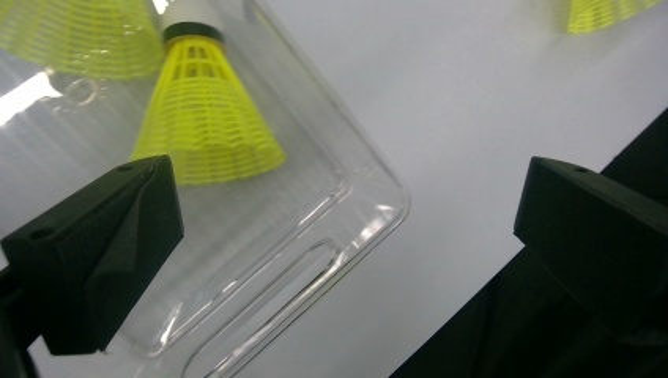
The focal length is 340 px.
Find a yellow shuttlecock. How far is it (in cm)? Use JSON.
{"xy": [205, 128], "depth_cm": 12.2}
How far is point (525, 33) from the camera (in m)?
0.22
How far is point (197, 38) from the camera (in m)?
0.14
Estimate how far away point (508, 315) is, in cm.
27.1
